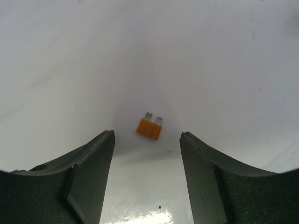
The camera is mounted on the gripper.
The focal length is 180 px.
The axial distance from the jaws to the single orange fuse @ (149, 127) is 0.7 centimetres.
